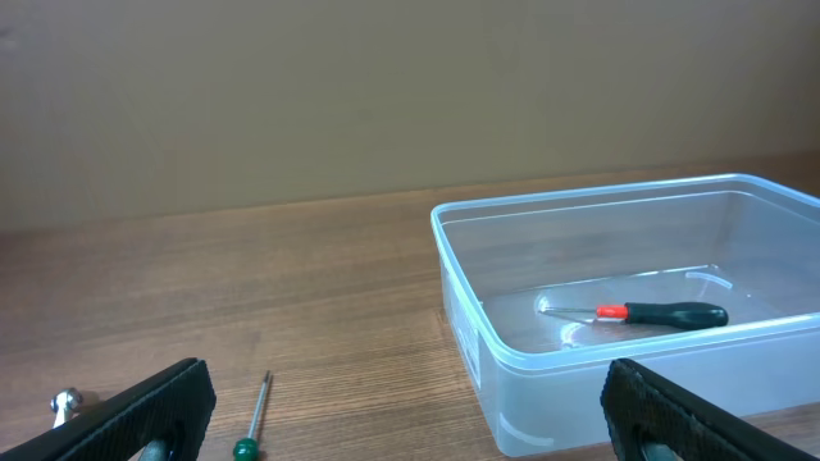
Can you tell me the distance from the gripper's fingers to the screwdriver at pixel 687,315, in m? Round it.
0.34
The gripper tips — how far from the container at pixel 707,238, in m? Round it.
0.41
